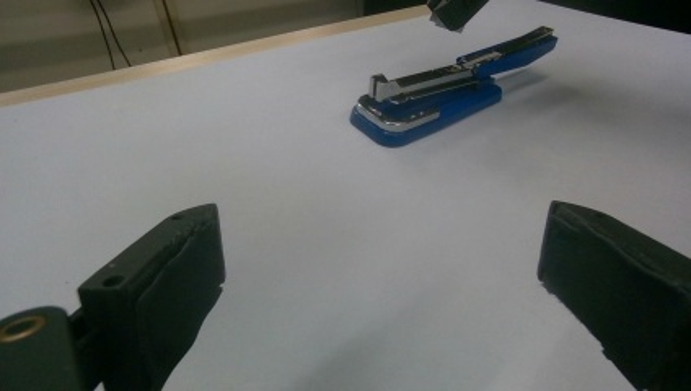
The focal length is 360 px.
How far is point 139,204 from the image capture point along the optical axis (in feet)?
0.697

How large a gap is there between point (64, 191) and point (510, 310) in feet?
0.870

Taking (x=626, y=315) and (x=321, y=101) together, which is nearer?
(x=626, y=315)

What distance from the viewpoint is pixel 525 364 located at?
5.70 inches

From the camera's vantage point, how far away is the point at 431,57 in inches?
14.93

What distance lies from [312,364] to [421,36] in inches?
15.81

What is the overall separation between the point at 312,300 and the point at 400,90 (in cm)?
16.4

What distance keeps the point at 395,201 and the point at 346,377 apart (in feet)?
0.347

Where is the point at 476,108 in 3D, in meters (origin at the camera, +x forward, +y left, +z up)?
(0.289, -0.107, 0.072)

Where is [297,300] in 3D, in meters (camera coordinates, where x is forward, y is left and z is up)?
(0.165, 0.023, -0.049)

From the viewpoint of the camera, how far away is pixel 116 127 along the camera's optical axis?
275 millimetres

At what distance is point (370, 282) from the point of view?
0.173 metres

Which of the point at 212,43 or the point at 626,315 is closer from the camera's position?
the point at 626,315

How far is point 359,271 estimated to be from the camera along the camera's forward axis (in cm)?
17.8

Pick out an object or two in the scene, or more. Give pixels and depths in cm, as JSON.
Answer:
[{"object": "stapler", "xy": [432, 93], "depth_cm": 27.0}]

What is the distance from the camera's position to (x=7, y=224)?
0.656 feet

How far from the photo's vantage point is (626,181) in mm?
231

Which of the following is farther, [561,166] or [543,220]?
[561,166]
